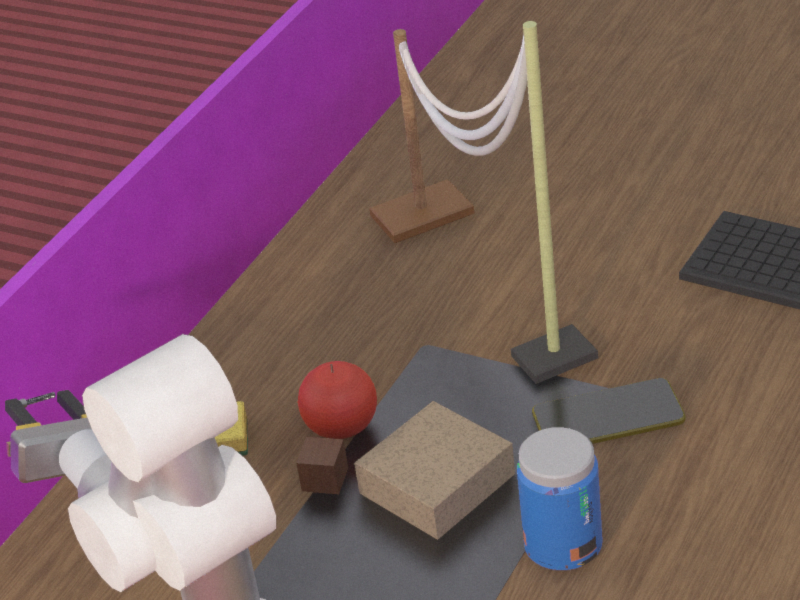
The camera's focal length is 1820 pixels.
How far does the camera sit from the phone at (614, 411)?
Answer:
1.90 m
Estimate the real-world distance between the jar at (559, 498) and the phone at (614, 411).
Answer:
0.25 m
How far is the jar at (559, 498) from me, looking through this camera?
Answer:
1.68 m
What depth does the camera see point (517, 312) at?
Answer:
2.07 m
